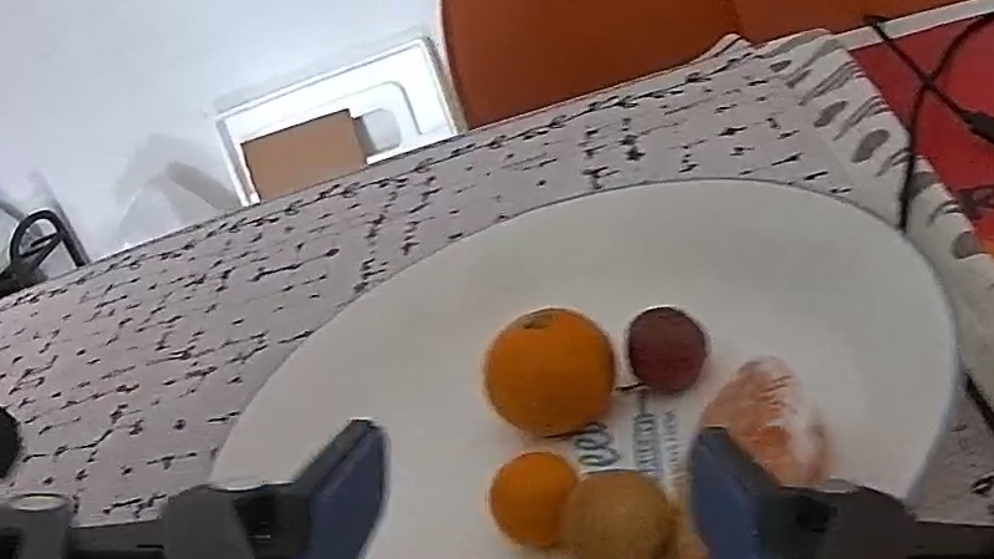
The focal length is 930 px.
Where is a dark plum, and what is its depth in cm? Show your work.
Pixel: (666, 349)
Opposite edges: (667, 306), (667, 396)
Span in pixels = 396 − 306 = 90 px
Actual span ≈ 2.6 cm
Distance from the camera = focal length × actual span / span in pixels = 930 × 2.6 / 90 = 26.9 cm
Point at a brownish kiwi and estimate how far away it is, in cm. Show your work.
Pixel: (620, 526)
Opposite edges: (562, 515), (674, 538)
Span in pixels = √((674 − 562)² + (538 − 515)²) = 114 px
Actual span ≈ 2.7 cm
Distance from the camera = focal length × actual span / span in pixels = 930 × 2.7 / 114 = 22.0 cm
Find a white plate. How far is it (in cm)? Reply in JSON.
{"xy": [309, 395], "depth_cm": 28.6}
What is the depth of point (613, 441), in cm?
25.9
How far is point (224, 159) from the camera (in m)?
1.856
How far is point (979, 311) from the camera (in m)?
0.242
